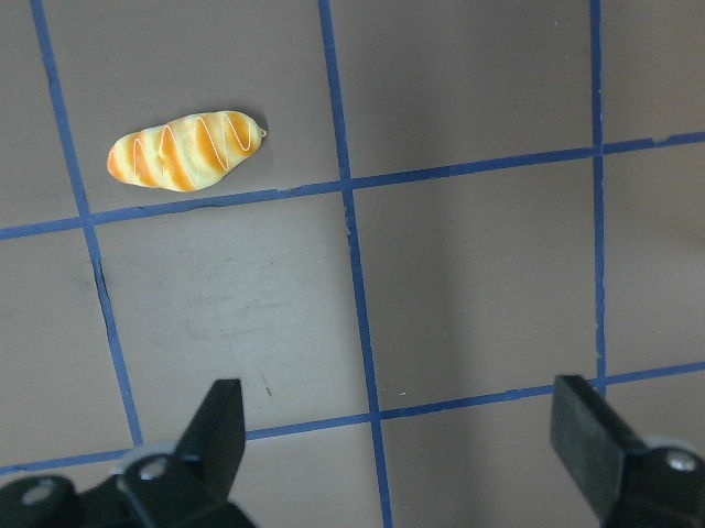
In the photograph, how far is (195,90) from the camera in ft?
1.488

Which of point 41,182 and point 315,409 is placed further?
point 315,409

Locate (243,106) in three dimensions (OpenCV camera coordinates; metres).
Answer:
(-0.105, -0.139, 0.459)

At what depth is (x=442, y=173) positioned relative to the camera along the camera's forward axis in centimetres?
48.4

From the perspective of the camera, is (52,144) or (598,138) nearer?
(52,144)

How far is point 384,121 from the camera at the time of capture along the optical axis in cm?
47.0

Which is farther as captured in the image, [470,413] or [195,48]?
[470,413]

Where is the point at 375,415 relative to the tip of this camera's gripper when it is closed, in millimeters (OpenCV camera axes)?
(2, 120, 374)

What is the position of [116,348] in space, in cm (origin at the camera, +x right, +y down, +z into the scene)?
(-23.8, 8.3, 49.9)

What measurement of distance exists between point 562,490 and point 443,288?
0.273 meters

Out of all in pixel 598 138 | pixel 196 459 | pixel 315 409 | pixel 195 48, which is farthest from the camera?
pixel 315 409

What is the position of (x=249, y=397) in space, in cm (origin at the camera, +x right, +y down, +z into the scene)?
(-11.3, 13.7, 52.0)

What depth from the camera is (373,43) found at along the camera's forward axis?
45.5 centimetres

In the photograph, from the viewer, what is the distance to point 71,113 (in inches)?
17.73

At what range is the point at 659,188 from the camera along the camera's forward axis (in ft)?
1.640

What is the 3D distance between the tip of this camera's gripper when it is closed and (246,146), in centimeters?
32.9

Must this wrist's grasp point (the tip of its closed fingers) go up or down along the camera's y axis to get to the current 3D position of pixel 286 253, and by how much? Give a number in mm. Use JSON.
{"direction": "up", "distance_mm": 47}

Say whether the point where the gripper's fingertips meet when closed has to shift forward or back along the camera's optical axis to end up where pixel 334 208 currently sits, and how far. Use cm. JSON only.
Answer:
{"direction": "forward", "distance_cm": 32.5}

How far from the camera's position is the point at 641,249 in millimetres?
512

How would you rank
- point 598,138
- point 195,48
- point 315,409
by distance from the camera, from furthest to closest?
point 315,409, point 598,138, point 195,48

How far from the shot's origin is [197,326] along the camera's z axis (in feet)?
1.642

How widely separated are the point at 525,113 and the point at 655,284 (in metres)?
0.222

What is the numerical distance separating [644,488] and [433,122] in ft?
1.372

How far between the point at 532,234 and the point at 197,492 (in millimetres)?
460

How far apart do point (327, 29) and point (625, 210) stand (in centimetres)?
33.0

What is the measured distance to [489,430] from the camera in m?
0.546

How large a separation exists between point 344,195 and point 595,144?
0.242m
